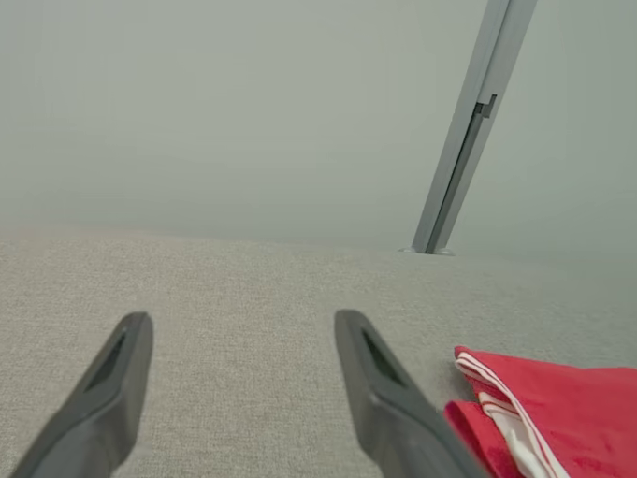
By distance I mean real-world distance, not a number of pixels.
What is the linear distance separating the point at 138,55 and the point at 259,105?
18.6 cm

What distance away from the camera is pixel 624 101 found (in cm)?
78.4

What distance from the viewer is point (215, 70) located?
2.218ft

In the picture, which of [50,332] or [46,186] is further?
[46,186]

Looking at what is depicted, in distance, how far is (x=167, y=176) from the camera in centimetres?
73.1

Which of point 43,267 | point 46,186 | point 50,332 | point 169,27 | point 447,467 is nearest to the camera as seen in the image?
point 447,467

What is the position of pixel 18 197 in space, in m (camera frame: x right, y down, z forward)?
(-0.498, -0.073, 0.710)

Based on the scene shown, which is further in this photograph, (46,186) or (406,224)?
(406,224)

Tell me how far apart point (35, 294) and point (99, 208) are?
1.430 ft

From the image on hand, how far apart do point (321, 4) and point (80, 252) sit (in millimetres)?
473

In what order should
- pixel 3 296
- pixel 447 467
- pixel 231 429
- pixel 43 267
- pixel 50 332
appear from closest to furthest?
pixel 447 467, pixel 231 429, pixel 50 332, pixel 3 296, pixel 43 267

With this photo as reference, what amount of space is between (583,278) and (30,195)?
794 millimetres

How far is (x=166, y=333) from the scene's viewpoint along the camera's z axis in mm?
316

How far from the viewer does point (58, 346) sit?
286mm

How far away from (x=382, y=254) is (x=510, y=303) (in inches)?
5.10

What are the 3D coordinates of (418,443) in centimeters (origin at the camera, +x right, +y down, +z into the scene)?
(1.6, 3.2, 7.0)

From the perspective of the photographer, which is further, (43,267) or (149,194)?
(149,194)

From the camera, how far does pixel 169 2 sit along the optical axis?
631 mm

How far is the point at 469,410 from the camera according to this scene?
27.8 centimetres

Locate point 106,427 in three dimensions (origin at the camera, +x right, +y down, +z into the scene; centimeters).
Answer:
(-3.5, 3.1, 6.9)

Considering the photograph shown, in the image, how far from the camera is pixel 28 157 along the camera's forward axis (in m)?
0.686

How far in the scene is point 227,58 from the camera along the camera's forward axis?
0.672 meters

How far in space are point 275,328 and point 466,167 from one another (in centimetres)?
57.1
